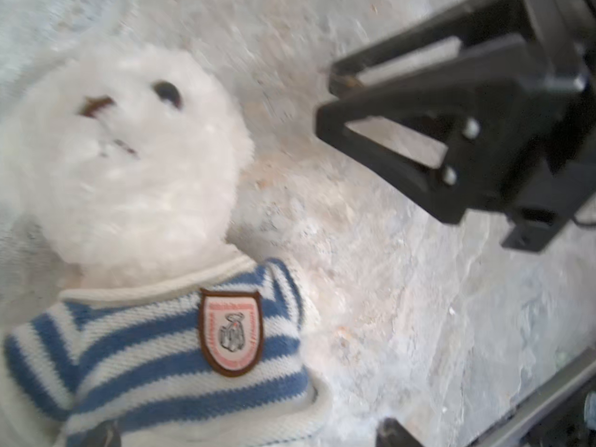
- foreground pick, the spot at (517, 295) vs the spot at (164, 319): The spot at (164, 319)
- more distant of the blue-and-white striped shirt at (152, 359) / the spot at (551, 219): The spot at (551, 219)
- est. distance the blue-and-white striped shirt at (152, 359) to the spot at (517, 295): 38 cm
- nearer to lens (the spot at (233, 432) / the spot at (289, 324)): The spot at (233, 432)
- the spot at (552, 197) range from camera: 13 cm
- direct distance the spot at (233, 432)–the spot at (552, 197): 15 cm
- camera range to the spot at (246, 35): 29 cm
